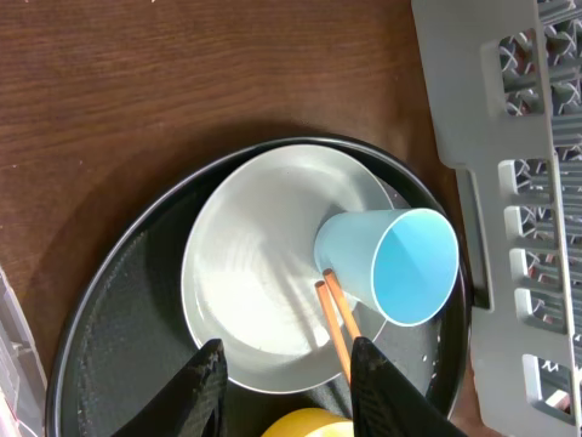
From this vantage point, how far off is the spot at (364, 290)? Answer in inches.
9.6
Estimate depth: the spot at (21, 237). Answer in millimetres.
230
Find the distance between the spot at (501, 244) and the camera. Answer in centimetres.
35.6
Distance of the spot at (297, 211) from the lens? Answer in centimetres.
30.6
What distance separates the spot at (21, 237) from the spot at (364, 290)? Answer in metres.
0.208
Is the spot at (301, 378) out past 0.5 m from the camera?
no
